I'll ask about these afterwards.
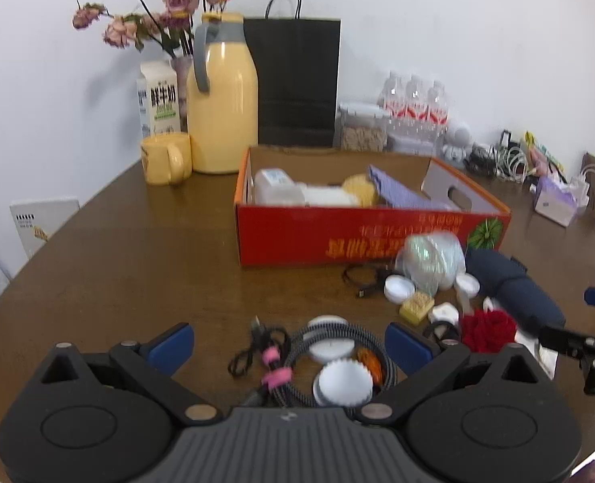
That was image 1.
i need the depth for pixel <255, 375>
Approx. 0.199 meters
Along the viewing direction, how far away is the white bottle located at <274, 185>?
Approx. 0.319 meters
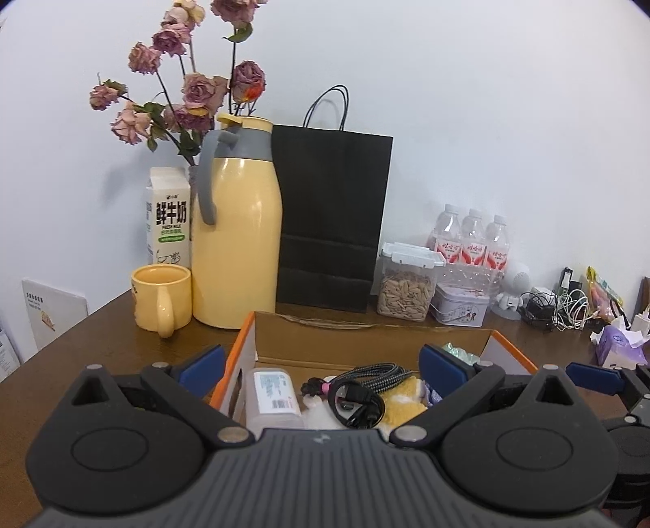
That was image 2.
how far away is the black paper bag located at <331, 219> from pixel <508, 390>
Approx. 0.477 meters
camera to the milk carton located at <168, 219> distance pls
Approx. 0.481 meters
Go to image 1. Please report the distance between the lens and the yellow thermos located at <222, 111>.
Approx. 0.486 meters
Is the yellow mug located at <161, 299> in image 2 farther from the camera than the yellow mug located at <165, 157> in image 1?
No
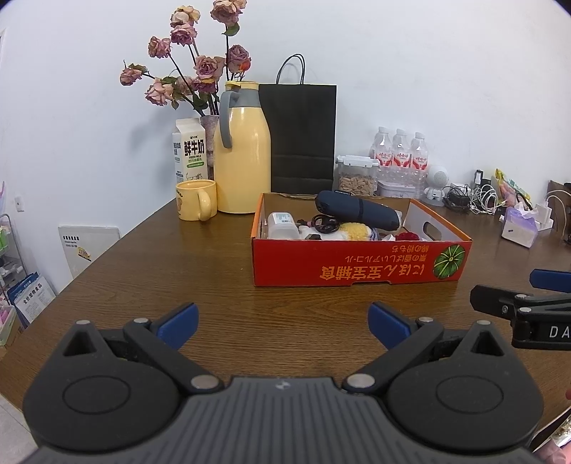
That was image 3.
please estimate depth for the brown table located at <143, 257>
Approx. 0.418 meters
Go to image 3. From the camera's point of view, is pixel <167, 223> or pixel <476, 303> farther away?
Pixel <167, 223>
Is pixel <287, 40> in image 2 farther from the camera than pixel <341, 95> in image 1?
No
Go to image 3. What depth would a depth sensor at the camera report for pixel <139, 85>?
Approx. 0.719 meters
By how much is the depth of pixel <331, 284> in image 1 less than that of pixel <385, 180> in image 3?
0.467 meters
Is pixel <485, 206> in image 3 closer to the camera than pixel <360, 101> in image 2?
No
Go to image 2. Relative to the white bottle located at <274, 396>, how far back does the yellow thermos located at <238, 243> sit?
Approx. 0.190 meters
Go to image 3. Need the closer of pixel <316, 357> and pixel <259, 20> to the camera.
Pixel <316, 357>
